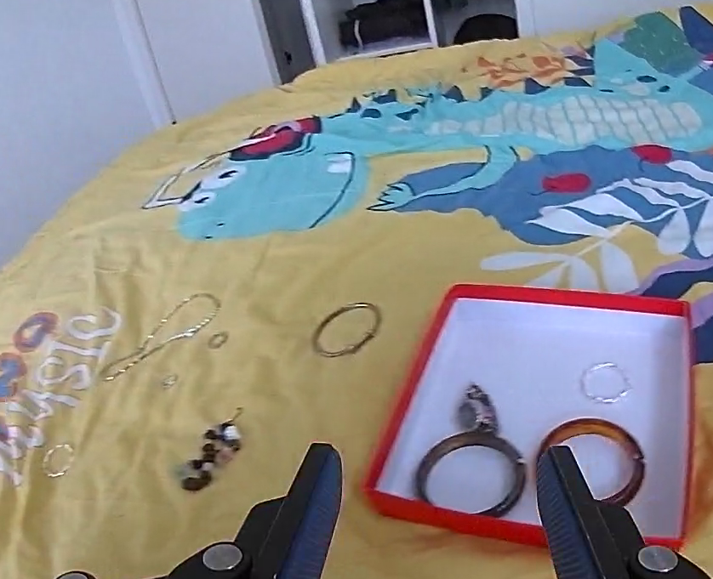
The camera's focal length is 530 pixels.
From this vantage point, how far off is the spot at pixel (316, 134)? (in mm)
Around 935 millimeters.
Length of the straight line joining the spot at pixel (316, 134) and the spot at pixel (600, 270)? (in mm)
Around 624 millimeters.
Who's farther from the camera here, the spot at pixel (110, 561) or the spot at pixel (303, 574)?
It's the spot at pixel (110, 561).
